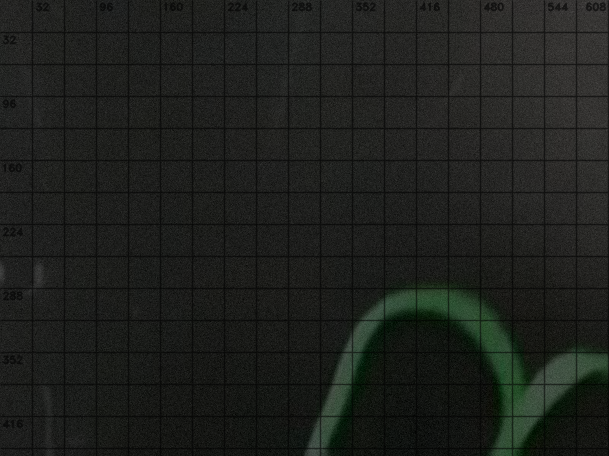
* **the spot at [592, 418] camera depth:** 12 centimeters.
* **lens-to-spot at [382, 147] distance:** 13 centimeters.
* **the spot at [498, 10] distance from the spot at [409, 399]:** 5 centimeters.
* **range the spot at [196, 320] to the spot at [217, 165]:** 2 centimeters.
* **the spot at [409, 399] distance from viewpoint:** 13 centimeters.
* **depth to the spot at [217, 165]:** 13 centimeters.
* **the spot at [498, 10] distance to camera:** 13 centimeters.
